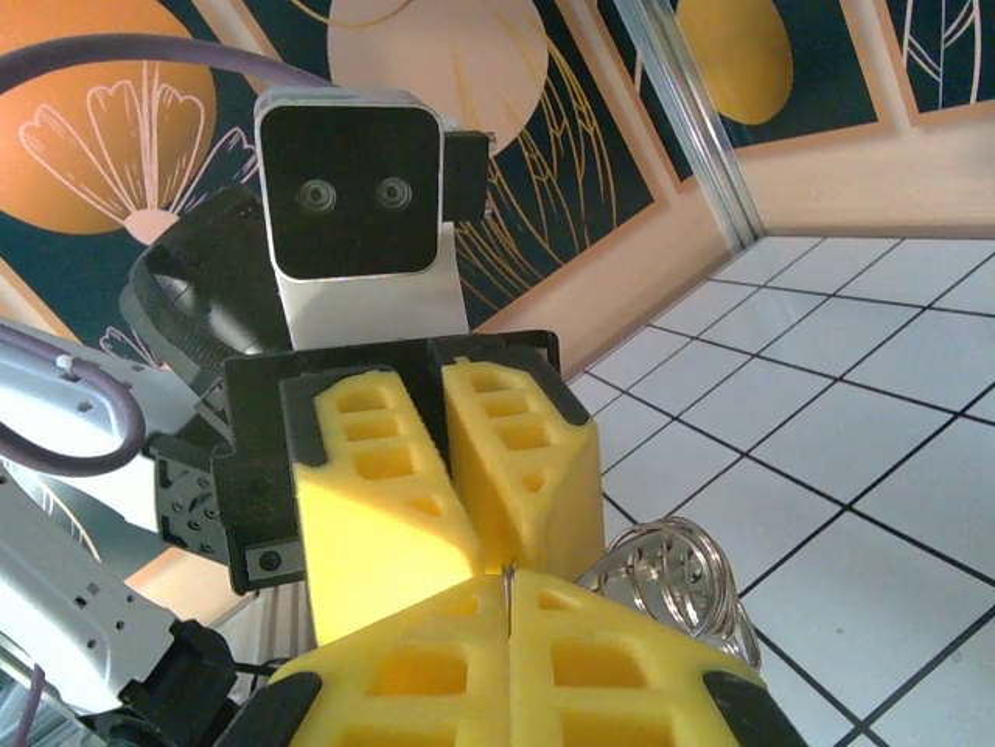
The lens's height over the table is 31.8 cm.
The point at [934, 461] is 0.0 cm above the table.
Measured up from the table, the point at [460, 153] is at 31.3 cm.
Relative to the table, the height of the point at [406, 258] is 29.9 cm.
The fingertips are 25.8 cm off the table.
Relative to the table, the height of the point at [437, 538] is 27.1 cm.
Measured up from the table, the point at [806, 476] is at 0.0 cm.
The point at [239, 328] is 30.4 cm above the table.
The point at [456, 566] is 26.6 cm above the table.
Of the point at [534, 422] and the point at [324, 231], the point at [324, 231] is higher.
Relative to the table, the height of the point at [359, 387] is 28.5 cm.
